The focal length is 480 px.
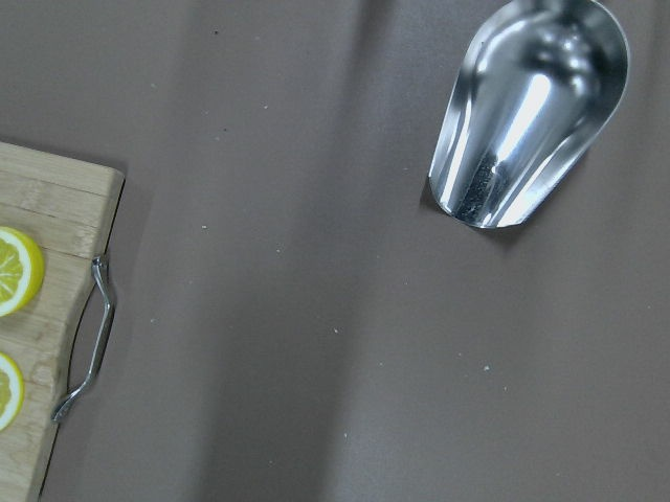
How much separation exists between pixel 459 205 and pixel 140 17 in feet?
0.894

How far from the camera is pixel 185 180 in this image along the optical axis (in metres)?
0.349

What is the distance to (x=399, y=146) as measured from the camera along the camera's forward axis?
340 mm

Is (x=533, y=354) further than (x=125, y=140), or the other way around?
(x=125, y=140)

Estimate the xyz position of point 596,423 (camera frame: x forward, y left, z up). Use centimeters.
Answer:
(31.9, -17.3, -11.5)

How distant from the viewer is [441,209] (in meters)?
0.335

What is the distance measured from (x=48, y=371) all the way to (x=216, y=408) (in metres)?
0.116

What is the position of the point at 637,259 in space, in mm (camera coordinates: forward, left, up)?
(325, -203, -7)

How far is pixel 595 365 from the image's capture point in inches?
12.67

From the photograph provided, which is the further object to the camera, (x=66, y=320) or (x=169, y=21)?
(x=169, y=21)

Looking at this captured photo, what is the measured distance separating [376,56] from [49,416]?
338 mm

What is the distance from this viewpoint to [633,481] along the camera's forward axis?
31.5 cm

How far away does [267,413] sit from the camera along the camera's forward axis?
334 millimetres

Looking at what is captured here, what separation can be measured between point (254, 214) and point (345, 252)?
70 mm

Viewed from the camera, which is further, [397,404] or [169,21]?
[169,21]

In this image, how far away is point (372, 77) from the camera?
34.5 cm

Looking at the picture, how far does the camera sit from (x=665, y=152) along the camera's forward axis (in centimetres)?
32.8

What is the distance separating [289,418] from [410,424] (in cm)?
8.3

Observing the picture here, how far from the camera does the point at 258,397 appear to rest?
0.335 m

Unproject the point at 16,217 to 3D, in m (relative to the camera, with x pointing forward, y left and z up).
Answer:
(0.339, 0.224, 0.023)

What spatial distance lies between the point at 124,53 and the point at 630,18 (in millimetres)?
367
